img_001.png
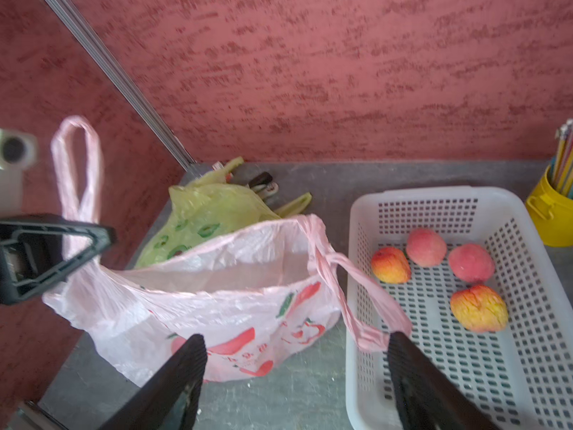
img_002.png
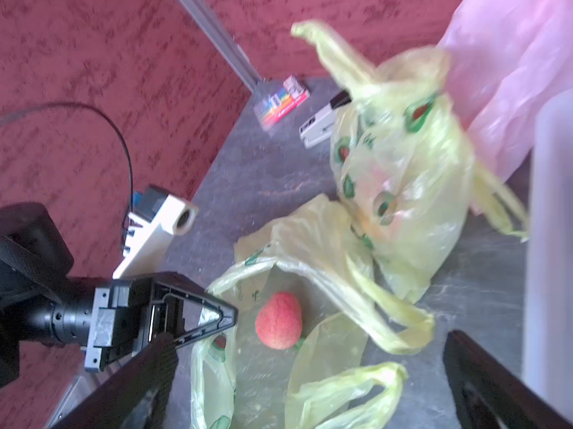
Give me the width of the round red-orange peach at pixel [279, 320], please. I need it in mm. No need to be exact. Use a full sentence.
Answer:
A gripper closing on the round red-orange peach at pixel [279, 320] needs an opening of about 63 mm.
